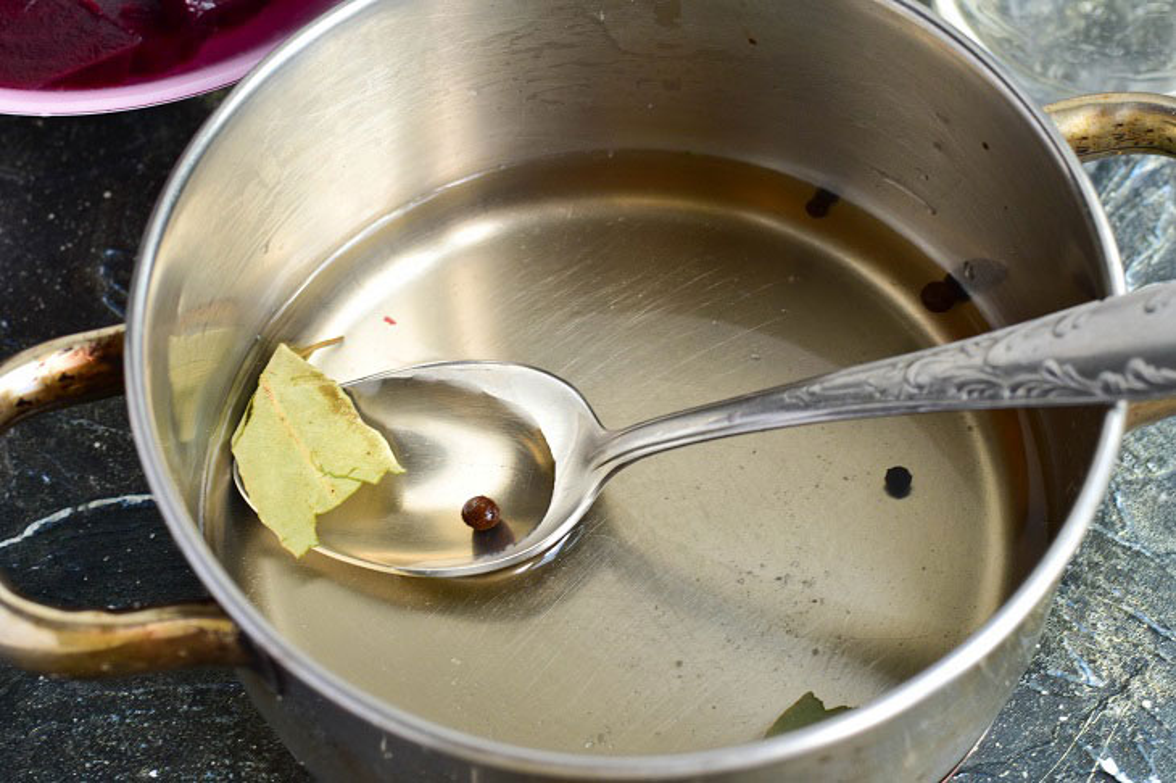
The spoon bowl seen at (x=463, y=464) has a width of 1.6 in.
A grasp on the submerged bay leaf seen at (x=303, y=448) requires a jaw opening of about 1.1 in.
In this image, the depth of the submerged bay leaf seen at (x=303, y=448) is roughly 14.8 in.
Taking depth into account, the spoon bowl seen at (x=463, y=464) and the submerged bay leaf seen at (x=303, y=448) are 1.2 in apart.
